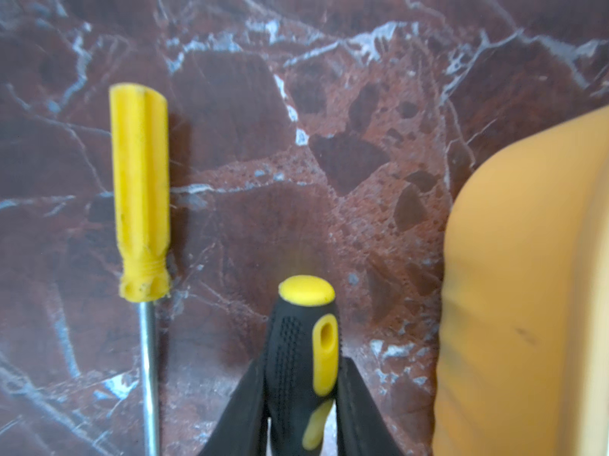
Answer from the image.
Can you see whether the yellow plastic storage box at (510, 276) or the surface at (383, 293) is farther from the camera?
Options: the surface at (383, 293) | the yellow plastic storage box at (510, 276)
the surface at (383, 293)
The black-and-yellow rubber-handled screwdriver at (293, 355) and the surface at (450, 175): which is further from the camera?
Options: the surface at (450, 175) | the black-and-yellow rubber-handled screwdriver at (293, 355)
the surface at (450, 175)
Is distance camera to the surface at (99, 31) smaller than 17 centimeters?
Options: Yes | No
Yes
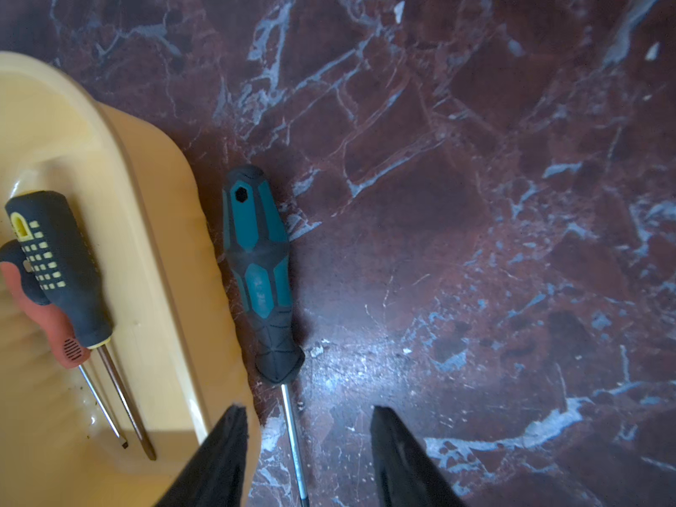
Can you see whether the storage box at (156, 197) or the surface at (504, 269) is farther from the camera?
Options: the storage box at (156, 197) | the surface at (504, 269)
the surface at (504, 269)
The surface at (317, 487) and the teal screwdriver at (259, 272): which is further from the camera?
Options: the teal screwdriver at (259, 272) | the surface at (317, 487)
the surface at (317, 487)
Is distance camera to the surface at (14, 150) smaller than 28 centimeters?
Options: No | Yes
Yes
